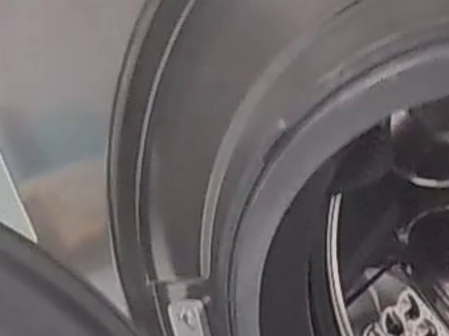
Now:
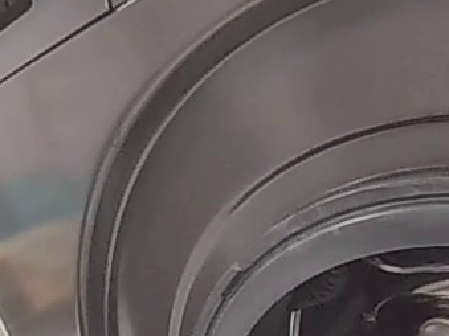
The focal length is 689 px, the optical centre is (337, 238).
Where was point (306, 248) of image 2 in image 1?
[359, 98]
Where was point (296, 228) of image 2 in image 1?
[346, 76]
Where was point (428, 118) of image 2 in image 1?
out of view
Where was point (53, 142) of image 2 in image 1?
[86, 7]
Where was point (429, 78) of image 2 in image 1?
out of view
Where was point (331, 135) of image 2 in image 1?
out of view
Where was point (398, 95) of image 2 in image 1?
out of view
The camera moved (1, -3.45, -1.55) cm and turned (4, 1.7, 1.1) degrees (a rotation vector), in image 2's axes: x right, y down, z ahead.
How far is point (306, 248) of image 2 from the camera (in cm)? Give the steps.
Same point in image 1: (359, 98)
Lens distortion: small
With the camera's turn undone = (359, 98) rotated by (-4, -1.7, -1.1) degrees = (336, 147)
Shift in y = 147 - 248 = -101 px
Pixels from centre = 147 - 238 = -91 px
Depth = (focal length · move down - pixels from centre · move ahead) / shift = (689 · (-3.45) - (-91) · (-1.55)) / (-101) = (-2377.05 - 141.05) / (-101) = -2518.1 / (-101) = 24.9 cm
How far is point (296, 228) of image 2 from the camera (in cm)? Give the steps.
Same point in image 1: (346, 76)
Lens distortion: small
With the camera's turn undone = (346, 76) rotated by (-4, -1.7, -1.1) degrees = (323, 126)
Shift in y = 126 - 228 = -102 px
Pixels from centre = 126 - 238 = -112 px
Depth = (focal length · move down - pixels from centre · move ahead) / shift = (689 · (-3.45) - (-112) · (-1.55)) / (-102) = (-2377.05 - 173.6) / (-102) = -2550.65 / (-102) = 25.0 cm
